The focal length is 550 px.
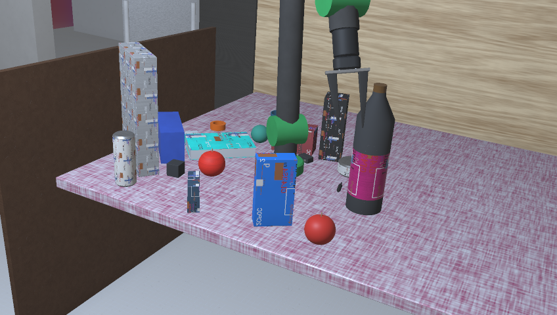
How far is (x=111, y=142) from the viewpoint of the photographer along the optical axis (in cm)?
185.9

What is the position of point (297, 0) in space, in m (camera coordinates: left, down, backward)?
(-0.047, -0.386, -1.346)

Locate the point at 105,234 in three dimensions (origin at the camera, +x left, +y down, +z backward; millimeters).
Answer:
(612, 273, -1943)

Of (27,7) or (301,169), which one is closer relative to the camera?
(301,169)

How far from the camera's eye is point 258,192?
3.936 feet

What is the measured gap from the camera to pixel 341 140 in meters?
1.581

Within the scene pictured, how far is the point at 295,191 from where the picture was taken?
1412mm

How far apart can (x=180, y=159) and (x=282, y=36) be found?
1.458 feet

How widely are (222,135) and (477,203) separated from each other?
748 millimetres

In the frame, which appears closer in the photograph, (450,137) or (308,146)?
(308,146)

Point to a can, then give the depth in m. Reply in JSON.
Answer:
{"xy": [125, 158], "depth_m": 1.338}

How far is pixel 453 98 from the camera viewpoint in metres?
1.871

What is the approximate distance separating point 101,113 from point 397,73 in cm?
101.8

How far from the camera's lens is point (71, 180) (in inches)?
54.63

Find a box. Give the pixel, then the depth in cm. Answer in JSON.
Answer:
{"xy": [331, 130], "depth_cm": 157.7}

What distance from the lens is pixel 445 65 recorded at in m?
1.849

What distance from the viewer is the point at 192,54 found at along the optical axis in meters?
2.151

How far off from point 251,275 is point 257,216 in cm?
97.8

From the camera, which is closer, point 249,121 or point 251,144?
point 251,144
